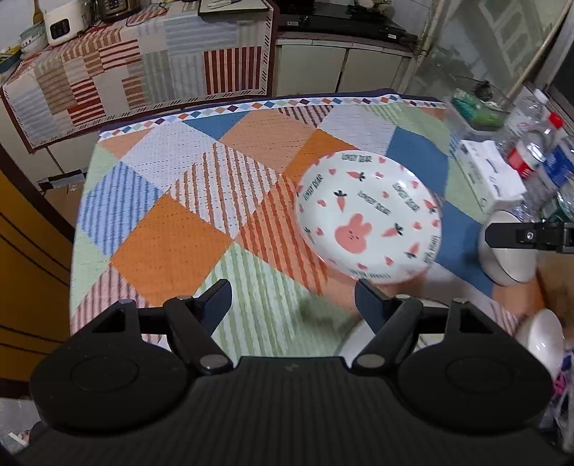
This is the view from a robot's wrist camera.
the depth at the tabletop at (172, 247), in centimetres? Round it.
30 centimetres

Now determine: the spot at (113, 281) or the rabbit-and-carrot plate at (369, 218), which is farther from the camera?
the rabbit-and-carrot plate at (369, 218)

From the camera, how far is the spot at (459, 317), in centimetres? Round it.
7 centimetres

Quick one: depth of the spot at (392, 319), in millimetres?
82 millimetres

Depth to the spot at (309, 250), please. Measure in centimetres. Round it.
32 centimetres

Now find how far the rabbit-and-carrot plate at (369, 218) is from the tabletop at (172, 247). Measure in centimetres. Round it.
25 centimetres

